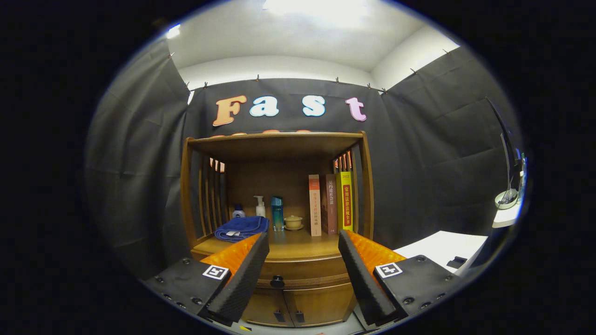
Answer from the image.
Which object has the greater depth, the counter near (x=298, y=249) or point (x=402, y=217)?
point (x=402, y=217)

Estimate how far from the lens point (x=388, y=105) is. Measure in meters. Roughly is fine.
1.45

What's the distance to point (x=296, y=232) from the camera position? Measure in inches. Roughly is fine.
25

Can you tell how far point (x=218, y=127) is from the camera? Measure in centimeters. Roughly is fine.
113

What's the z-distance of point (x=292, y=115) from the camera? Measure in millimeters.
1238

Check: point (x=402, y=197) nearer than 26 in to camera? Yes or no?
No

